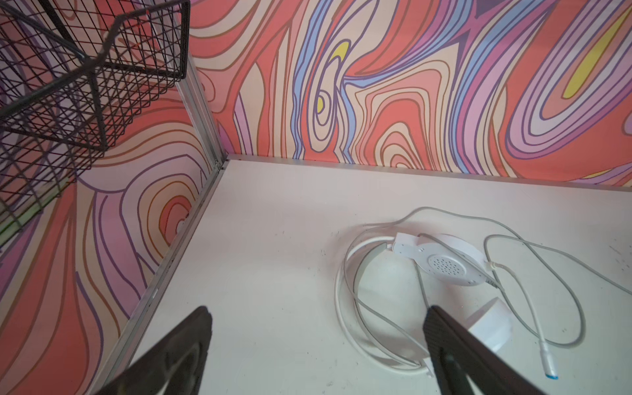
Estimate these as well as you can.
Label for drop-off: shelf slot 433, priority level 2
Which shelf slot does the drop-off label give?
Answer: The label gives shelf slot 433.
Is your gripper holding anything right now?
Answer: No, the gripper's fingers are apart with nothing held between them.
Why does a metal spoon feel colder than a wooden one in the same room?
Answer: Metal conducts heat away from your hand faster than wood does.
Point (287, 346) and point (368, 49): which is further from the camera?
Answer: point (368, 49)
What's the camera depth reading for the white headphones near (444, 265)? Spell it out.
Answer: thirty-four centimetres
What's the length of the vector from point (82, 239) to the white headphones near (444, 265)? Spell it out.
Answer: fifty-one centimetres
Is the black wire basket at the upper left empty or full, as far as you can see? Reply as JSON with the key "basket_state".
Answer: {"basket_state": "empty"}
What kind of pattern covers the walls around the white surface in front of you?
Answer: colourful wavy swirls
